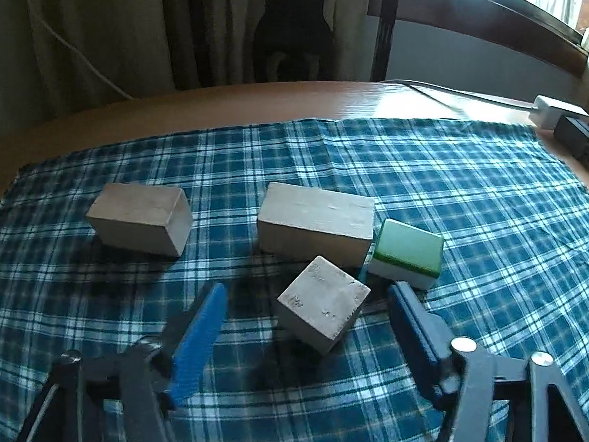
(1) Scanning the photo from top to bottom, which of the wooden cube located at (319, 306) or the wooden block located at (133, 216) would you reach first?
Solution: The wooden block.
(2) If image x increased to the left instead, would the x of the wooden cube located at (319, 306) minus the x of the wooden block located at (133, 216) be negative or positive?
Solution: Negative.
(3) Sweeping your gaze up the frame from its lower edge, which would you notice first, the wooden block located at (133, 216) or the wooden cube located at (319, 306)?
Solution: The wooden cube.
(4) Which sits closer to the frame's right border: the wooden block located at (133, 216) or the wooden cube located at (319, 306)?
Solution: The wooden cube.
